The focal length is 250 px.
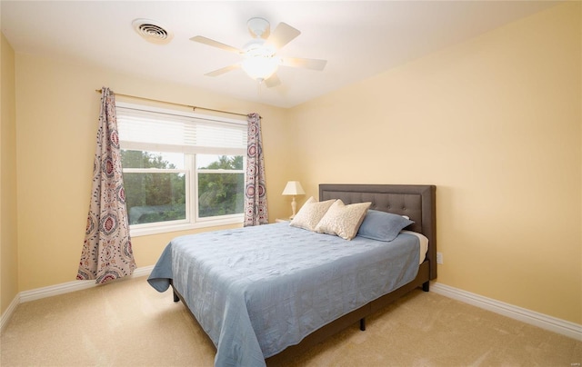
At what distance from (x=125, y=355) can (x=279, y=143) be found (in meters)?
3.44

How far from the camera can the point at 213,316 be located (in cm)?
157

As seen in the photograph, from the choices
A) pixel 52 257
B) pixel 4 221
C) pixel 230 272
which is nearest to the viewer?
pixel 230 272

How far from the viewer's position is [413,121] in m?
2.81

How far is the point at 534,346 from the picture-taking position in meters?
1.80

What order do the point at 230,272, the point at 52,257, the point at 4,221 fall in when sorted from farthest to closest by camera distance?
the point at 52,257 > the point at 4,221 > the point at 230,272

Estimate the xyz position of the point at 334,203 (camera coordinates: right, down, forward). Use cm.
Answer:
(51, 23, 302)

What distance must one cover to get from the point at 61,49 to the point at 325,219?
312 cm

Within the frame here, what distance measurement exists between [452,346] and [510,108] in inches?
77.5

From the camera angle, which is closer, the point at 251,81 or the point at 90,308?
the point at 90,308

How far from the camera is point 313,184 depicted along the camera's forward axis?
4.16 meters

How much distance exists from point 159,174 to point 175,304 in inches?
67.4

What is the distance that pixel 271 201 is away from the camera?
4.35 meters

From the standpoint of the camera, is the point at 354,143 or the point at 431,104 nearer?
the point at 431,104

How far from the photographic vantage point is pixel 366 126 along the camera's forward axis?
329cm

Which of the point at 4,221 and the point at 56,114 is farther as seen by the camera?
the point at 56,114

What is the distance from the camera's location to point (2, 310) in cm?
209

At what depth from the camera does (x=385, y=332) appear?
1.98 m

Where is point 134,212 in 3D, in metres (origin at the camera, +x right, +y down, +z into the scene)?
(-2.00, 0.37, 3.23)

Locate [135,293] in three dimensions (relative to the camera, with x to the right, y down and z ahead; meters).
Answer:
(-1.65, 1.17, 2.70)

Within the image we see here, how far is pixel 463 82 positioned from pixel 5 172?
4257 millimetres

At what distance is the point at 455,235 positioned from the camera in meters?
2.53

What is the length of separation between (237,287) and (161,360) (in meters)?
0.89
